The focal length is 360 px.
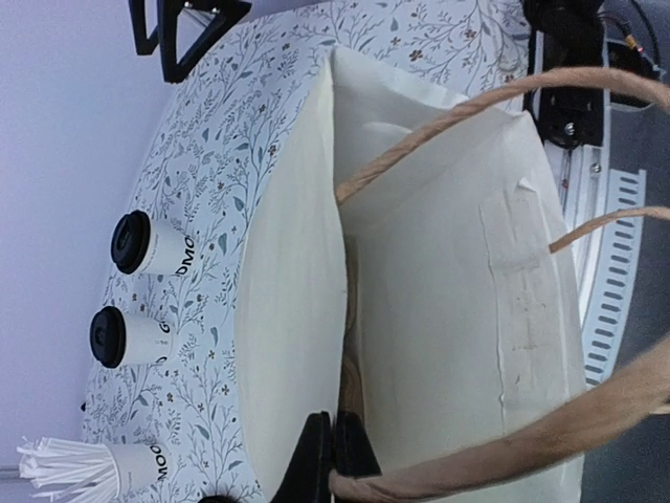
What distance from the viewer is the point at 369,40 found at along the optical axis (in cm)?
45.0

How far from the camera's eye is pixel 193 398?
46.5cm

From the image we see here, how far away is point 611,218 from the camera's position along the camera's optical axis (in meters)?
0.255

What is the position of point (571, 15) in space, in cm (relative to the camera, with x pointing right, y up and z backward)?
(18.7, 18.1, -19.5)

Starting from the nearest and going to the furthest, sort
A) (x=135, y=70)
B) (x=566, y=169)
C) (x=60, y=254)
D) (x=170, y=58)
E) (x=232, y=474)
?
(x=170, y=58) < (x=566, y=169) < (x=232, y=474) < (x=60, y=254) < (x=135, y=70)

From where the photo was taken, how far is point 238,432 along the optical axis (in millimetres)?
410

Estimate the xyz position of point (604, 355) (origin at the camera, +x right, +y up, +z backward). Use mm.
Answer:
(236, -94, -237)

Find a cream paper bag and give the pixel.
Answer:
(440, 272)

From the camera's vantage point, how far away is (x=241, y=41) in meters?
0.621

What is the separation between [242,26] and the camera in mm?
639

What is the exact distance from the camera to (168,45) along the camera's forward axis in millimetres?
198

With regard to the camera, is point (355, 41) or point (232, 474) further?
point (355, 41)

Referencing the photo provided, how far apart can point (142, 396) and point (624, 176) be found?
0.748m

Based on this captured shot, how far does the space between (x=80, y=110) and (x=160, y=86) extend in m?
0.200

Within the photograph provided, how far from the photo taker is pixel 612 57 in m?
0.265

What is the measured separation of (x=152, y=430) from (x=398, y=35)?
728mm

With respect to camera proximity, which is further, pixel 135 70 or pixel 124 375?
pixel 135 70

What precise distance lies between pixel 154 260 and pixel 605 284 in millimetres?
521
